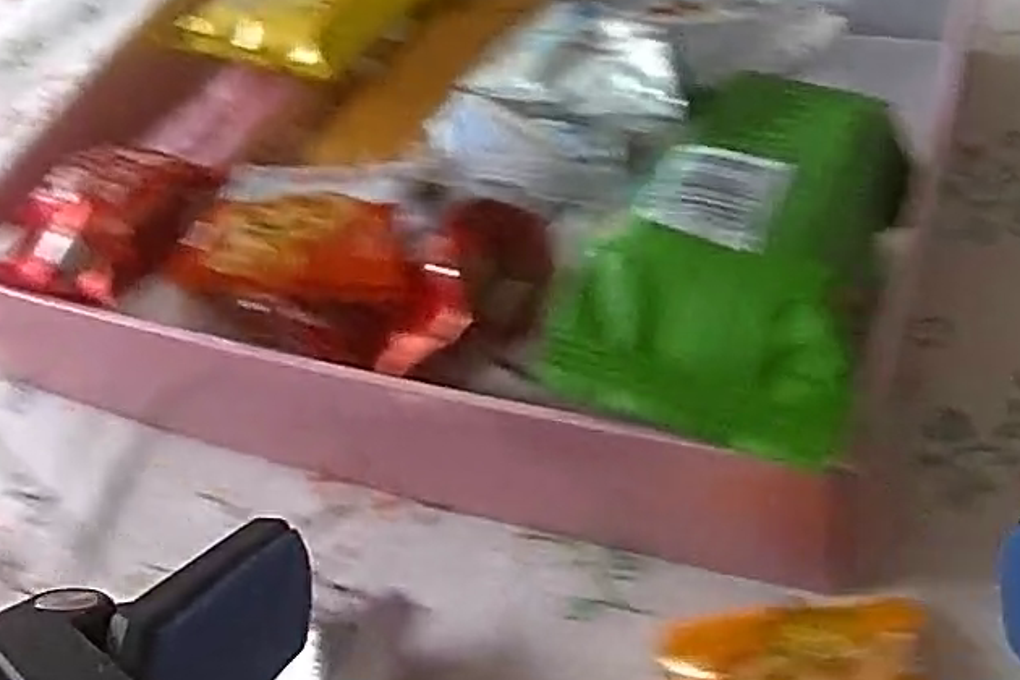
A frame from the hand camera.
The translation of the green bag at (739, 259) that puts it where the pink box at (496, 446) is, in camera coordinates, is 4.6 cm to the left, 3.7 cm down and 2.2 cm forward.
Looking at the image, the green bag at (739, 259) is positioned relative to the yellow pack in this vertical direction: down.
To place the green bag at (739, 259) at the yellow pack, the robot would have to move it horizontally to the left in the image.
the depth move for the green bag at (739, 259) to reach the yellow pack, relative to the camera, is farther
